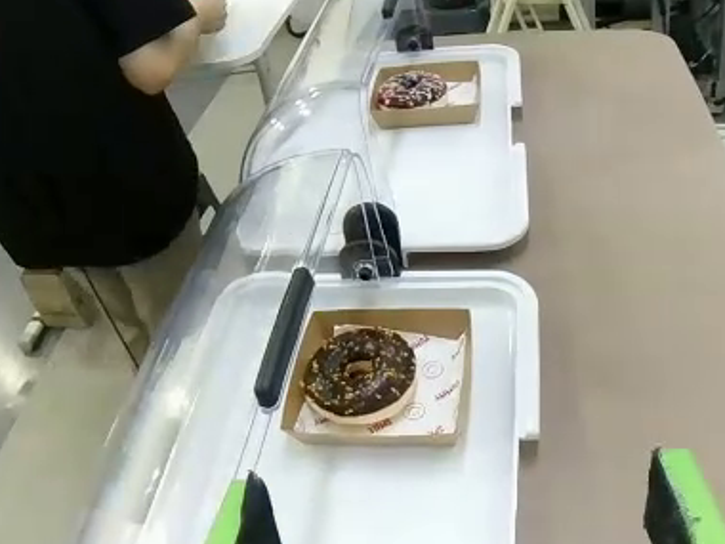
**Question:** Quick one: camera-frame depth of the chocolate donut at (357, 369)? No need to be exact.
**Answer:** 581 mm

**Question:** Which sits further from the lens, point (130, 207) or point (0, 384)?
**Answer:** Point (0, 384)

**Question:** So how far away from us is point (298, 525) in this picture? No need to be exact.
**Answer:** 470 mm

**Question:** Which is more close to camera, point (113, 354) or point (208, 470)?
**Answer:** Point (208, 470)

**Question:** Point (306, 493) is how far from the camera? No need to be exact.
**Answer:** 493 mm

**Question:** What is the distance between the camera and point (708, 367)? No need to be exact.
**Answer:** 564 mm

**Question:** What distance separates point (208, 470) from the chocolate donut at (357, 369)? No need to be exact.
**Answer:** 151 mm

